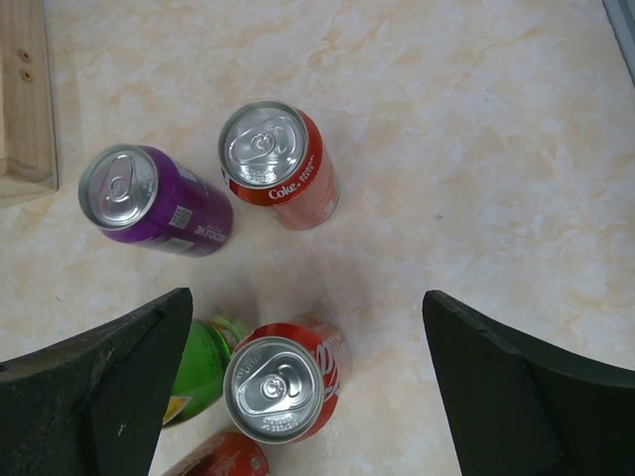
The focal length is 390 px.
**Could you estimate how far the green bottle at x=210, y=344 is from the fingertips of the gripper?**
Approx. 15.0cm.

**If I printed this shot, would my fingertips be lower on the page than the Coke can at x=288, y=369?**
No.

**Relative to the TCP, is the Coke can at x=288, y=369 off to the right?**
No.

